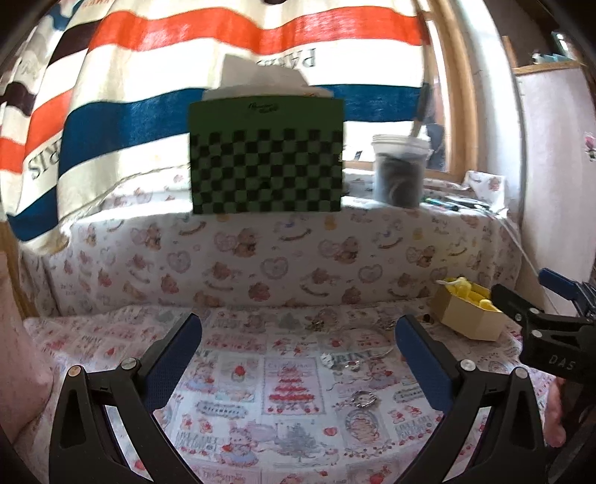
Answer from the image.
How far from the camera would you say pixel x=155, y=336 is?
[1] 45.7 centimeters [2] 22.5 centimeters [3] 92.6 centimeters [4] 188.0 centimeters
[2] 22.5 centimeters

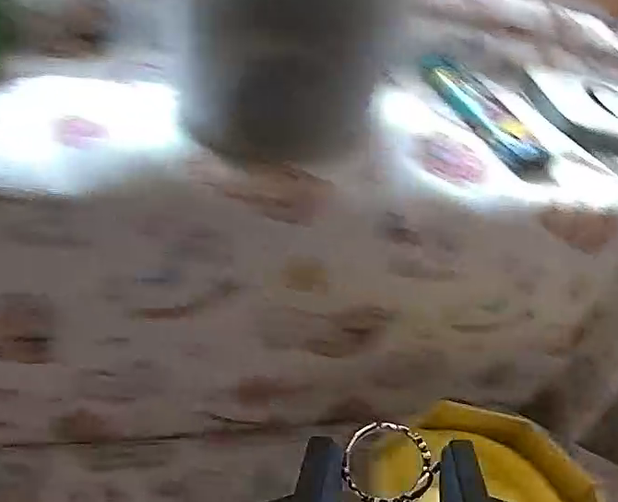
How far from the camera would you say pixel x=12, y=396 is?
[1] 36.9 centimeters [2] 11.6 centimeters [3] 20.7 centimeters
[3] 20.7 centimeters

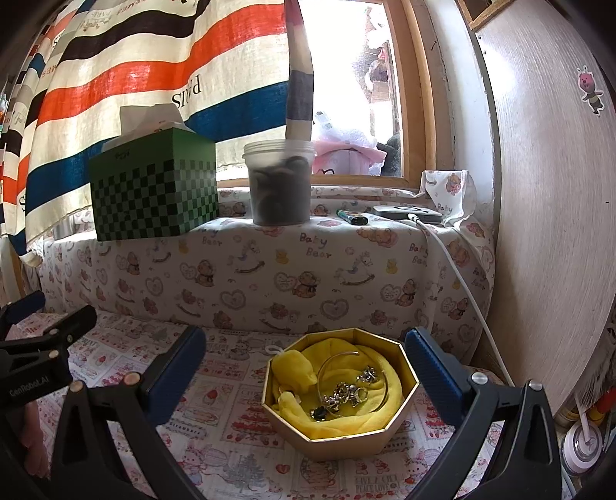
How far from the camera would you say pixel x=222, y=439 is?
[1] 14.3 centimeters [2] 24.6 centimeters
[1] 14.3 centimeters

